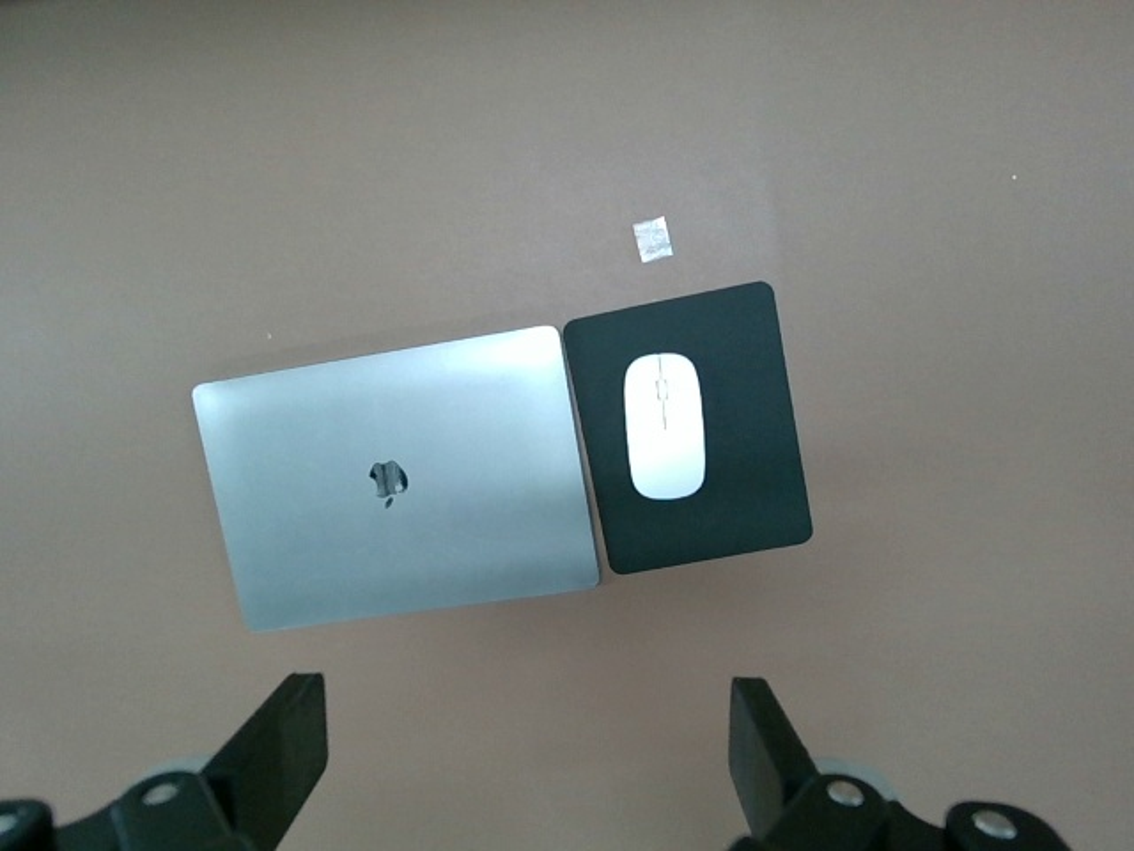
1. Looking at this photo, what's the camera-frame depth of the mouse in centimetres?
Roughly 53.4 centimeters.
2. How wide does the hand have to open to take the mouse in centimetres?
Roughly 5.9 centimeters.
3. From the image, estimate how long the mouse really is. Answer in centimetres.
Roughly 11.4 centimeters.
